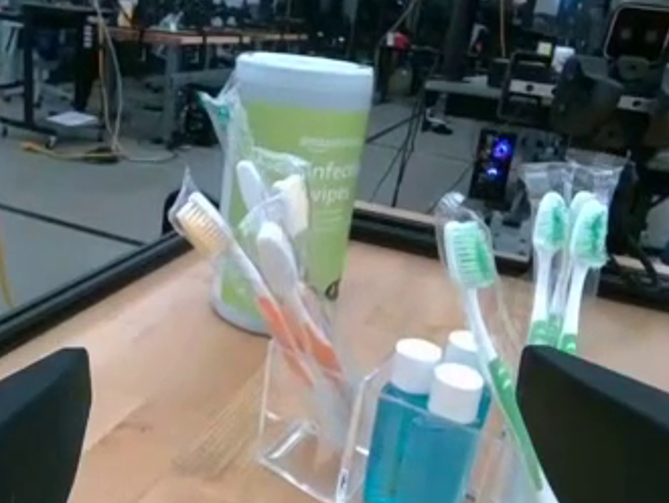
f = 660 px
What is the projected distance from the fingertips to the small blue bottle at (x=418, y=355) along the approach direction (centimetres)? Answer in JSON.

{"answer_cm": 18.9}

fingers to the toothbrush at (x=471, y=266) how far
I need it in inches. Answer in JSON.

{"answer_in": 7.9}

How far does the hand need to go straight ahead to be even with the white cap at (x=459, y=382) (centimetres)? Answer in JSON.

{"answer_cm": 16.8}

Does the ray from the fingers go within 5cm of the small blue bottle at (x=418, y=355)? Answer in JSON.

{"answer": false}

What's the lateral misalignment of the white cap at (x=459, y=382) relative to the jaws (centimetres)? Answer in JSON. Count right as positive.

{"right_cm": 9.0}

